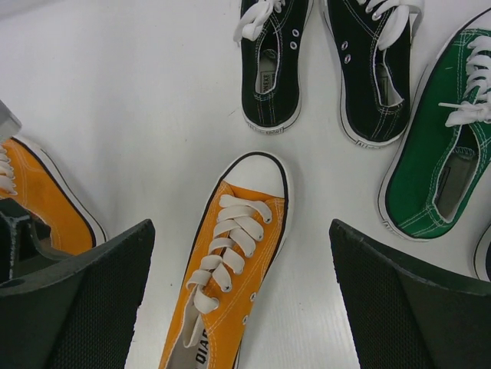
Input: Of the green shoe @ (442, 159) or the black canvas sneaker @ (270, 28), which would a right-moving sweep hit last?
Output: The green shoe
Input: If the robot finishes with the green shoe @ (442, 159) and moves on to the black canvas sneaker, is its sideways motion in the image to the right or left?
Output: Left
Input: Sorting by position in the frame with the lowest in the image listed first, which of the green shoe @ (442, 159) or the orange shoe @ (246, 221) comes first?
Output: The orange shoe
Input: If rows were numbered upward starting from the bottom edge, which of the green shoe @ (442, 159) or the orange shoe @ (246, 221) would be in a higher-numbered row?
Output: The green shoe
